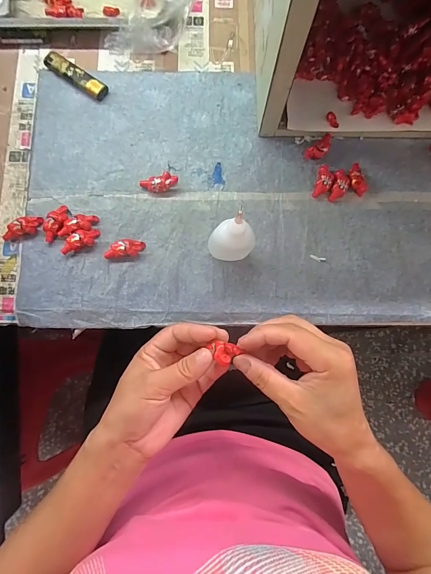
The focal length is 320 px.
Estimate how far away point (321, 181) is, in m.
0.359
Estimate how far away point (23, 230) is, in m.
0.338
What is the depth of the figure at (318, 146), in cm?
37.3
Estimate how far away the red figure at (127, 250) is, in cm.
34.4
